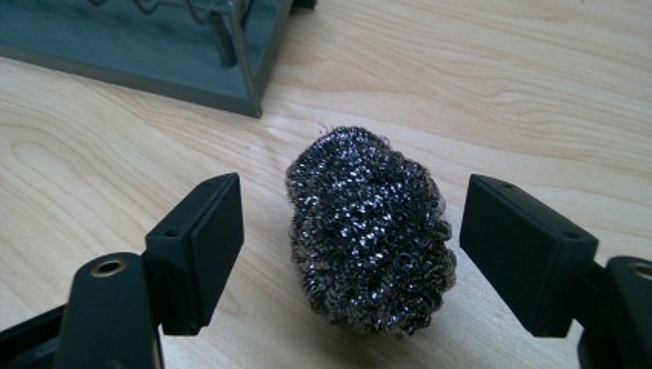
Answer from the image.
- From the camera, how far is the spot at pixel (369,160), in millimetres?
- approximately 108 mm
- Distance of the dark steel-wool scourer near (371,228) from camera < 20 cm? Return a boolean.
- true
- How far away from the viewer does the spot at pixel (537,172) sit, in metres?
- approximately 0.154 m
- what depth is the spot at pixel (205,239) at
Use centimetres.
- approximately 7.3 cm
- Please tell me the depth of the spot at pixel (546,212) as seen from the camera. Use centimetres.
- approximately 7.6 cm
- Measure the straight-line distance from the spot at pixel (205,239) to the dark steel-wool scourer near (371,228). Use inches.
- approximately 1.8 in
